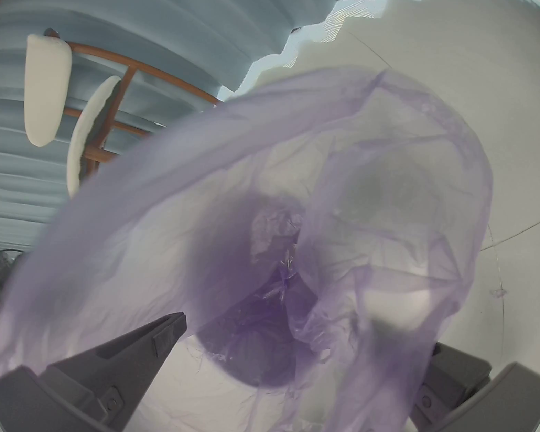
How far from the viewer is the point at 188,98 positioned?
599mm

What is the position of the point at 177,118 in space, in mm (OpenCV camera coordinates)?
(-432, -463, 728)

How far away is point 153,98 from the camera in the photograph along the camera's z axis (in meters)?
0.597

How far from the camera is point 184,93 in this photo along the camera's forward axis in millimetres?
570

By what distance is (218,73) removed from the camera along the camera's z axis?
0.521m

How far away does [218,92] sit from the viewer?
684mm

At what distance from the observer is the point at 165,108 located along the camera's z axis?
26.04 inches

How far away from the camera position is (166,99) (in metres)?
0.628

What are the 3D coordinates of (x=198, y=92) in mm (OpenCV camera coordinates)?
(-268, -467, 575)

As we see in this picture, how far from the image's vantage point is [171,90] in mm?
541

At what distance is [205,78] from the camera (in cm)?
59.8
